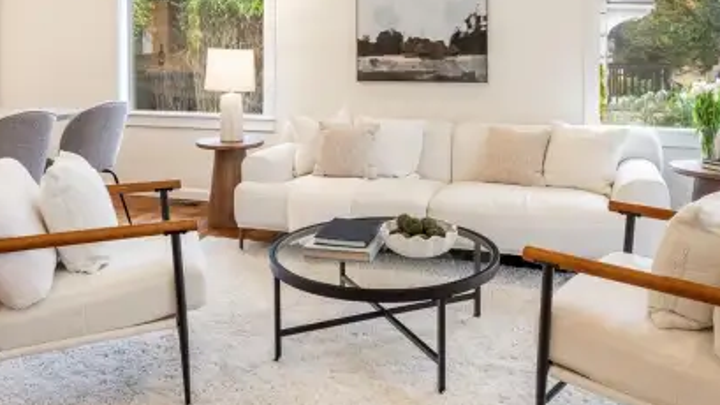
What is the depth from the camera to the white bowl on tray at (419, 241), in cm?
278.5
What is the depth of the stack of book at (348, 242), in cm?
278.6
